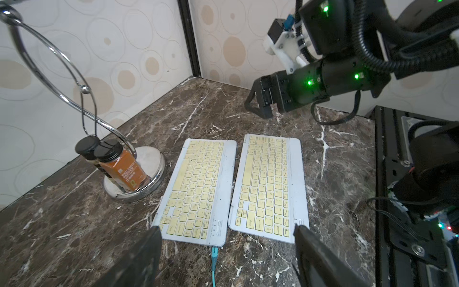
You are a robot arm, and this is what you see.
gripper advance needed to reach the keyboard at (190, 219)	15.9 centimeters
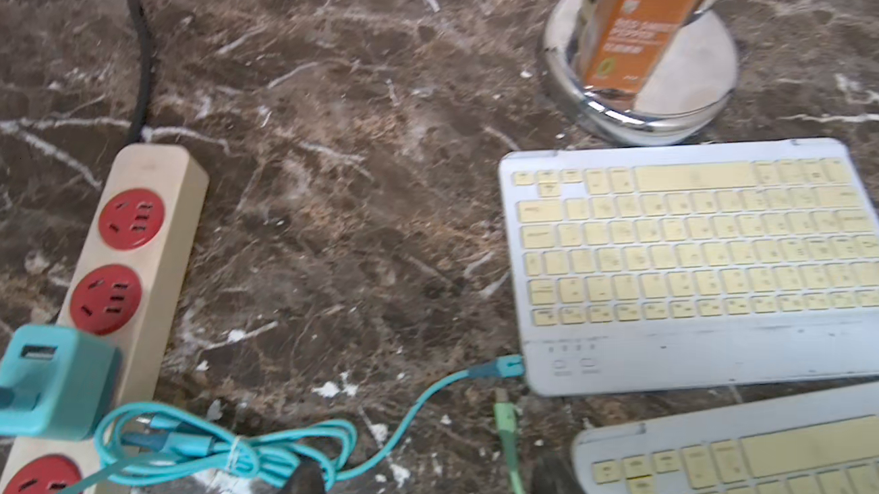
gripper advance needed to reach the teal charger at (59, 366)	7.6 centimeters
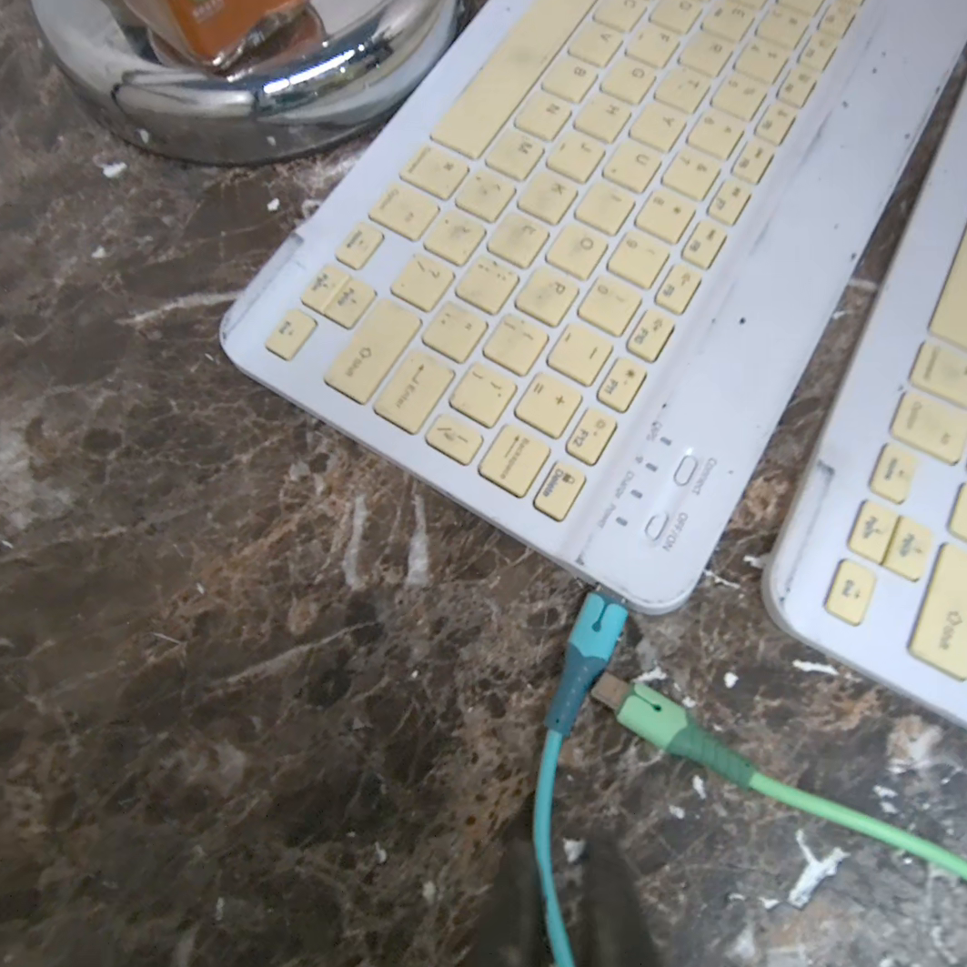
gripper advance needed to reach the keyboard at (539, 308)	12.0 centimeters
